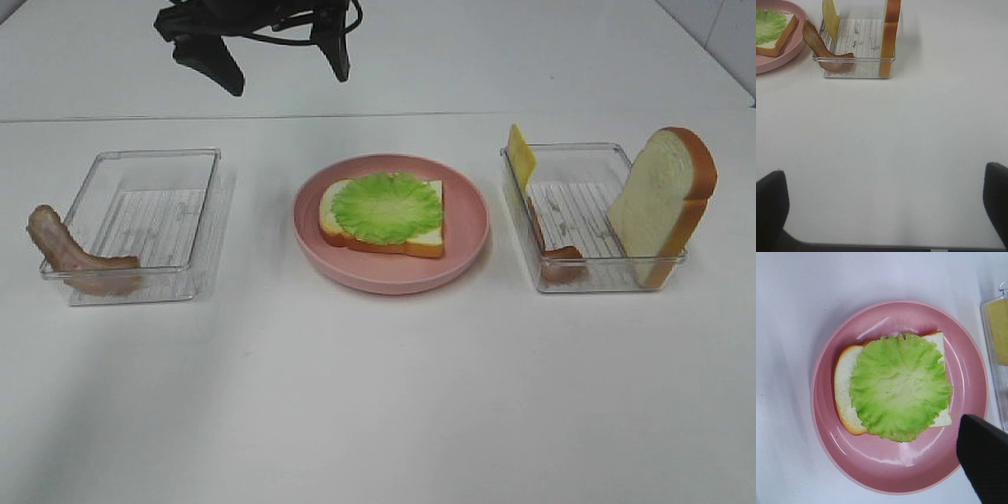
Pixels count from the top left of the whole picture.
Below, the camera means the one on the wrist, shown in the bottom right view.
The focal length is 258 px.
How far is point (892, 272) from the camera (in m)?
0.30
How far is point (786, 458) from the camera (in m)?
0.28
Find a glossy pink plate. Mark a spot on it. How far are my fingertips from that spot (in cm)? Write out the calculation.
Where the fingertips would meet: at (853, 434), depth ≈ 12.1 cm
Glossy pink plate: at (896, 479), depth ≈ 29.4 cm
Ahead = object depth - fingertip depth = 29.4 - 12.1 = 17.3 cm
Right of the fingertips ≈ 4.9 cm
Down from the fingertips ≈ 9.6 cm
Distance = √(ahead² + right² + down²) = √(17.3² + 4.9² + 9.6²) = 20.4 cm
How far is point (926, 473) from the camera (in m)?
0.30
